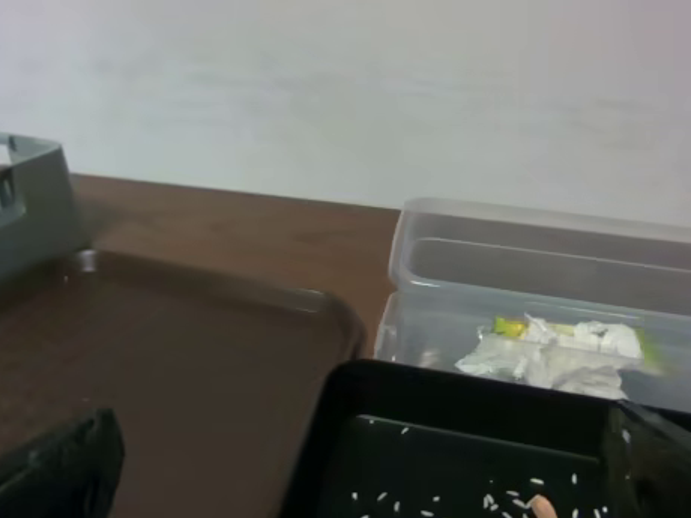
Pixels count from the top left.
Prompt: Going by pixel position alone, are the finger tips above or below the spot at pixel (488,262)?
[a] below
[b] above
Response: a

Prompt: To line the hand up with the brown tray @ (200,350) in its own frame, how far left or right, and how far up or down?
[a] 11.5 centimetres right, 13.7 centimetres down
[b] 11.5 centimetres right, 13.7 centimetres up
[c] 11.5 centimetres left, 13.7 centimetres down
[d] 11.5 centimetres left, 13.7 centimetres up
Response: c

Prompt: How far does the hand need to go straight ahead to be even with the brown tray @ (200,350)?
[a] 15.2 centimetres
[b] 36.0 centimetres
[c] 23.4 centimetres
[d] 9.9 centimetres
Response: c

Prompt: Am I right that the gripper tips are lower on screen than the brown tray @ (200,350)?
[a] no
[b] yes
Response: b

